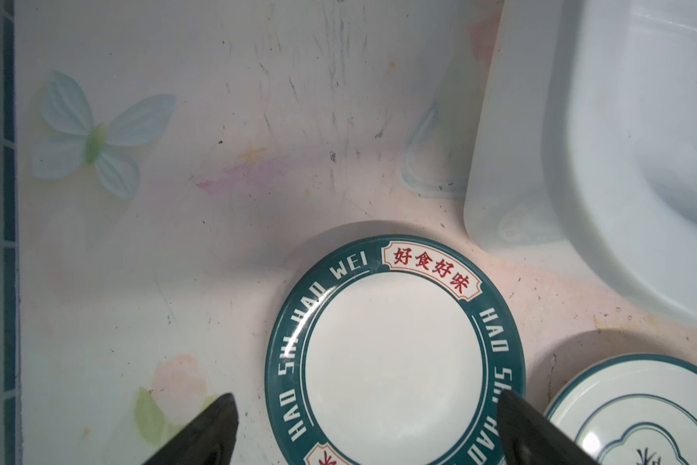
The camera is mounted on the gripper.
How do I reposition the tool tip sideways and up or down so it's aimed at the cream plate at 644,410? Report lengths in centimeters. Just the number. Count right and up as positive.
21.3, -10.1
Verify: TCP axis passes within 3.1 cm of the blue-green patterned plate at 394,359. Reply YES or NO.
NO.
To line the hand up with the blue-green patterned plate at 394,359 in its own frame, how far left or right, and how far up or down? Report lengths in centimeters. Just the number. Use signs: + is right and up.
2.4, -6.7
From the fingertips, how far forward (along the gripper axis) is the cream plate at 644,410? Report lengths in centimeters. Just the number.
6.4
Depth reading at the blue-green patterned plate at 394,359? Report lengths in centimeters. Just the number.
19.6
